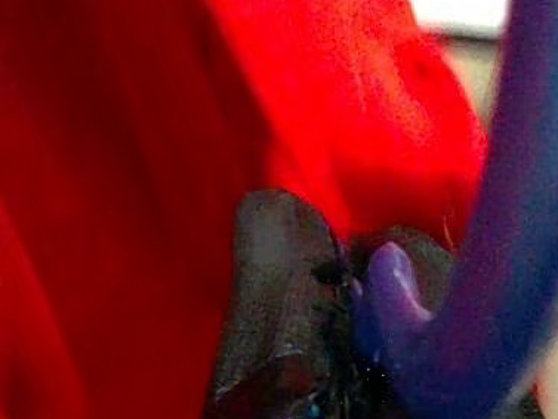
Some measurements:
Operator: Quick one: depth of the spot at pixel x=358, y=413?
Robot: 6.1 cm
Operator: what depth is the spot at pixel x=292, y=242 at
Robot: 7.6 cm
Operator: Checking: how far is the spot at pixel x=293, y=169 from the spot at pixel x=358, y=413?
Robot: 5.8 cm
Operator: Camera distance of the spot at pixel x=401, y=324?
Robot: 6.3 cm
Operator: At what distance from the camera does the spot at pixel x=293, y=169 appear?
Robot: 11.1 cm
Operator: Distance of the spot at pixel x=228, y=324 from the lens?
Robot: 6.7 cm
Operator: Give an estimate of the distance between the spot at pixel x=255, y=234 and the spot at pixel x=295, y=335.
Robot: 2.0 cm
